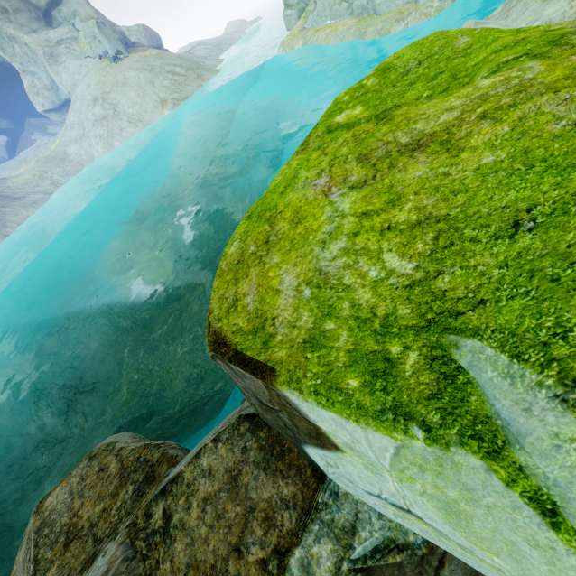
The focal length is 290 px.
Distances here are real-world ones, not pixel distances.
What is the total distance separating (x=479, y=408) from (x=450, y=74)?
2470 mm

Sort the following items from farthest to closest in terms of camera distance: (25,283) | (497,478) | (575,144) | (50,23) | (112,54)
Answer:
(50,23)
(112,54)
(25,283)
(575,144)
(497,478)

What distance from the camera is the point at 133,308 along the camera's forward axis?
21374 mm

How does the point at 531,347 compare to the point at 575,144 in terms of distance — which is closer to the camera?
the point at 531,347

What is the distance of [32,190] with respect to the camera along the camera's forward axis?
100ft

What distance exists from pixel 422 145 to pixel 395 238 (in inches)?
23.0

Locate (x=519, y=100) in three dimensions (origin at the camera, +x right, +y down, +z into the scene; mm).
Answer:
(1071, -867, 1337)

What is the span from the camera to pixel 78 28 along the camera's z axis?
37836 mm

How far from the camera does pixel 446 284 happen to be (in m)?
1.17

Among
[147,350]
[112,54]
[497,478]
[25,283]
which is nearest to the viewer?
[497,478]

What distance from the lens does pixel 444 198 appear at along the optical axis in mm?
1295

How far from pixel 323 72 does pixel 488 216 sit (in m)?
22.0

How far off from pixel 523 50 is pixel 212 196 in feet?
79.8

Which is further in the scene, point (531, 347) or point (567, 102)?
point (567, 102)

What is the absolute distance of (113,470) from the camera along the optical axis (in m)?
3.75

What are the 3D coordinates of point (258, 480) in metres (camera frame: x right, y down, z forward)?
(-0.24, 1.56, 2.34)

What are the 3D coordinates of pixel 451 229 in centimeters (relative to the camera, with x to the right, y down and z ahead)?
(70, -25, 123)

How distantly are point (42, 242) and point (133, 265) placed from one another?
824 centimetres

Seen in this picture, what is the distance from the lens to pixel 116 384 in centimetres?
1886

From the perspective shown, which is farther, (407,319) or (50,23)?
(50,23)

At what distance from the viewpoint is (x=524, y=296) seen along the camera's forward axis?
3.26ft

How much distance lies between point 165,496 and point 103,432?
15.0 metres

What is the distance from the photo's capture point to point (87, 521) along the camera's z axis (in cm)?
334
